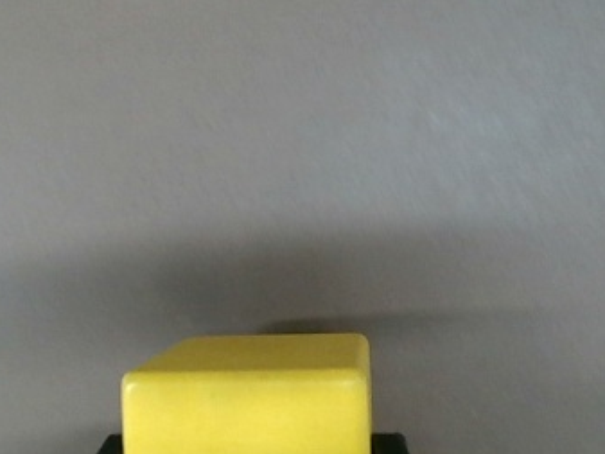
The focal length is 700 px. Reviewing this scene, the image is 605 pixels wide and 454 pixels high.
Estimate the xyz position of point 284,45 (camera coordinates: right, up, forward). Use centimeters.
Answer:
(-0.5, 5.1, 19.4)

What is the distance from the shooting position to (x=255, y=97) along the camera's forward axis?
195mm

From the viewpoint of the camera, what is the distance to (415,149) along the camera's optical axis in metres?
0.192

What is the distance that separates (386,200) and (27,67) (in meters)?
0.111

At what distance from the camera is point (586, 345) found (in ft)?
0.618

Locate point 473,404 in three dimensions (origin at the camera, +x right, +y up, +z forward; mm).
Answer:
(47, -49, 192)

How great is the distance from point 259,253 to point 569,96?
9.5 centimetres

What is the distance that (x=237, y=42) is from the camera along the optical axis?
196mm

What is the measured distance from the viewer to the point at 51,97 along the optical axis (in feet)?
0.660

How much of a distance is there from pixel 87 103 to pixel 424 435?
0.441 ft

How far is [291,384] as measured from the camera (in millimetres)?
135

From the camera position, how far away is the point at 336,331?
0.196 m

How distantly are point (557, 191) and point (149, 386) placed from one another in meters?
0.119

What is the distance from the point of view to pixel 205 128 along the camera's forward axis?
0.197 meters

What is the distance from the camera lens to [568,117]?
187mm

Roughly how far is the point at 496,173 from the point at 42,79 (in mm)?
133

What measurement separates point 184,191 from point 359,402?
0.293 feet

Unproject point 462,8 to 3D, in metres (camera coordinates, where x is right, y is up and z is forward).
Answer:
(0.044, 0.060, 0.189)
